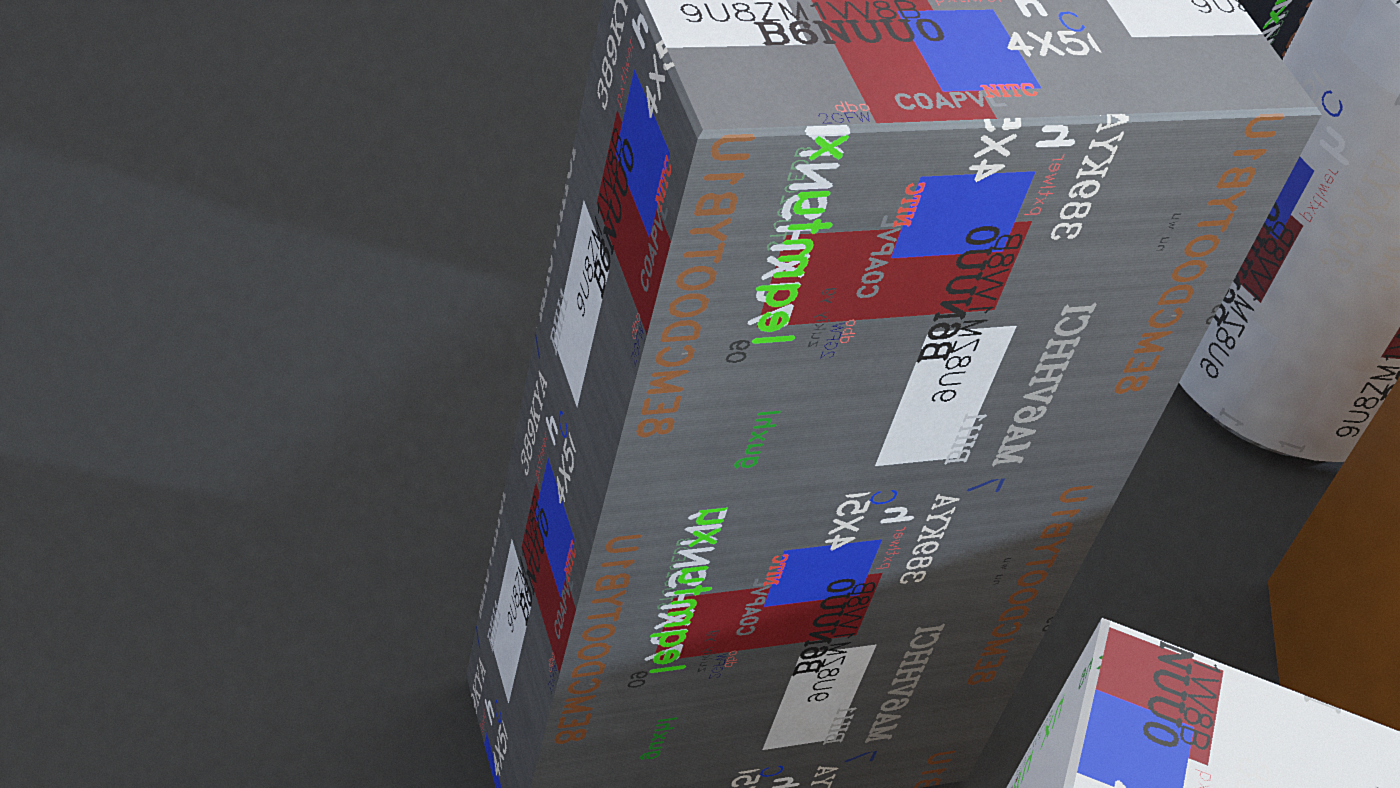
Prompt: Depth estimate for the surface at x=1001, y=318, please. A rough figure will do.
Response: 30 cm.

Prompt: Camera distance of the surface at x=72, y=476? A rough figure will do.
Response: Roughly 41 cm from the viewpoint.

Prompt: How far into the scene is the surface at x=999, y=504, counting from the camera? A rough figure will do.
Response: Roughly 33 cm.

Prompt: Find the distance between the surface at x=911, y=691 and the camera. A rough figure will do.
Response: It's 37 cm away.

